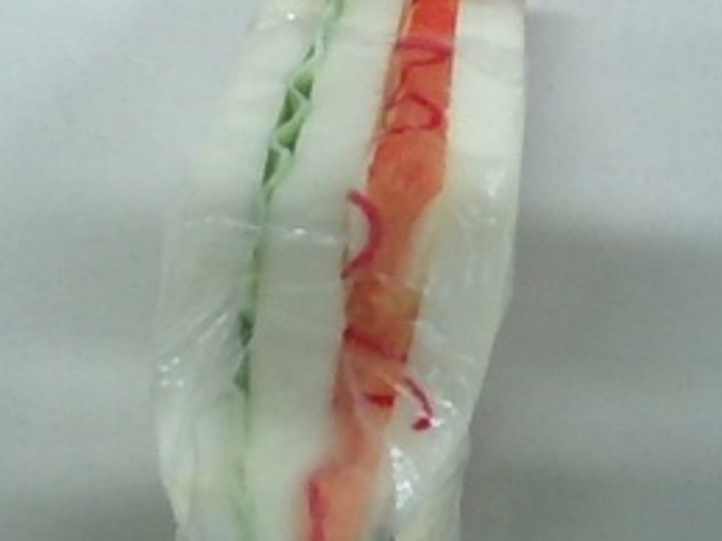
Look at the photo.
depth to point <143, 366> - 0.238 metres.
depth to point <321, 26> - 0.180 metres.
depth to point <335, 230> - 0.153 metres.
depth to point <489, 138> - 0.163 metres.
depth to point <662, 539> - 0.249 metres.
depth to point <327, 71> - 0.172 metres.
